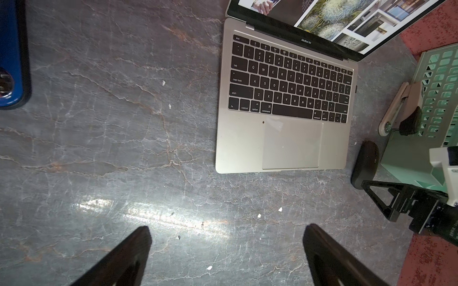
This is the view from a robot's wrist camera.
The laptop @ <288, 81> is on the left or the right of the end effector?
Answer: right
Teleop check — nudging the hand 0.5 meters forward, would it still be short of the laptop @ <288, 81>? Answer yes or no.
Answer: no
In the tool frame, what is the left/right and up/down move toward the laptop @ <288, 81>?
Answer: 0.107 meters right; 0.048 meters up
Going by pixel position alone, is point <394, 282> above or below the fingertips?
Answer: below
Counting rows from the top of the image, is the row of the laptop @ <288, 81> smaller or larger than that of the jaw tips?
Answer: smaller
